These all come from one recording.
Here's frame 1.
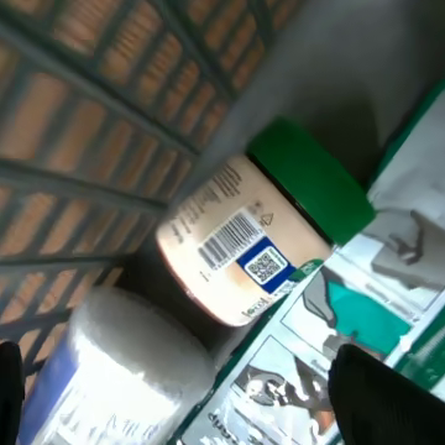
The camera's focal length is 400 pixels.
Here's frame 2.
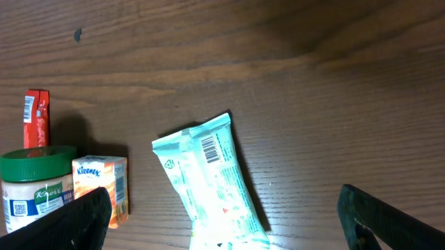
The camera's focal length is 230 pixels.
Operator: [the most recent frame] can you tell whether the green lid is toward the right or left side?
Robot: left
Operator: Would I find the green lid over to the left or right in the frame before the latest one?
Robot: right
